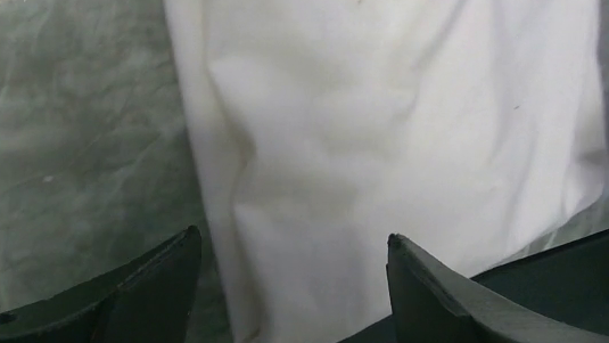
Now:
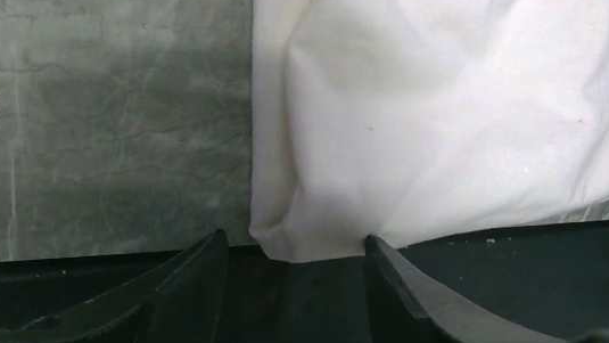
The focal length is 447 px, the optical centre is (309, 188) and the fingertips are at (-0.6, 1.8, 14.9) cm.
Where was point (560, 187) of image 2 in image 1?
[491, 244]
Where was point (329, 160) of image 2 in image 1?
[285, 285]
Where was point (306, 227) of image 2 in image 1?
[278, 340]
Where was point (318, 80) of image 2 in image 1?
[263, 226]
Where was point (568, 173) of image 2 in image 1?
[495, 231]
